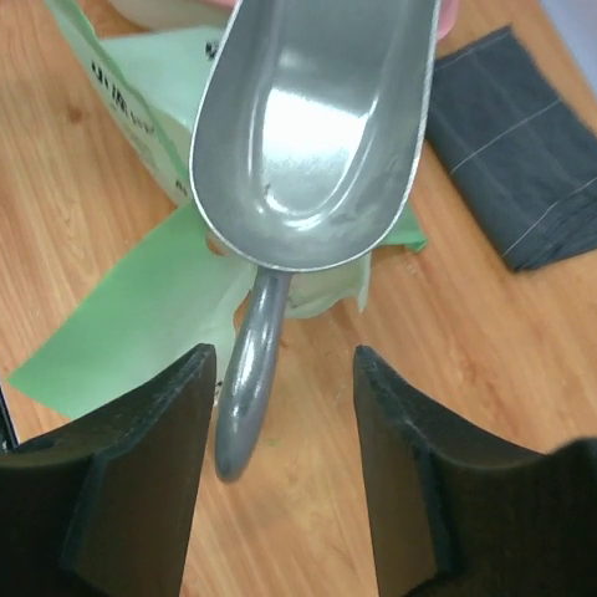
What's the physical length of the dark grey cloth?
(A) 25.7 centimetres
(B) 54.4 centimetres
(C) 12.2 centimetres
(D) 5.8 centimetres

A

